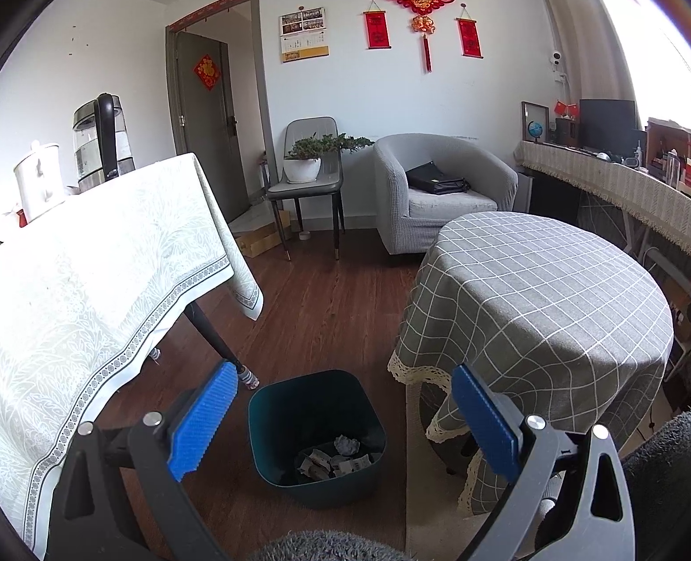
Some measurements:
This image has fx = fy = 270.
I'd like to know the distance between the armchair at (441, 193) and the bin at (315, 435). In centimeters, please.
125.8 centimetres
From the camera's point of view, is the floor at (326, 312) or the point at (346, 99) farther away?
the point at (346, 99)
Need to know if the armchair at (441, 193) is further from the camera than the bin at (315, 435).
yes
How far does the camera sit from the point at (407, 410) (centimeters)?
70.0 centimetres
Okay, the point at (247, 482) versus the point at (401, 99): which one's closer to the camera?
the point at (247, 482)
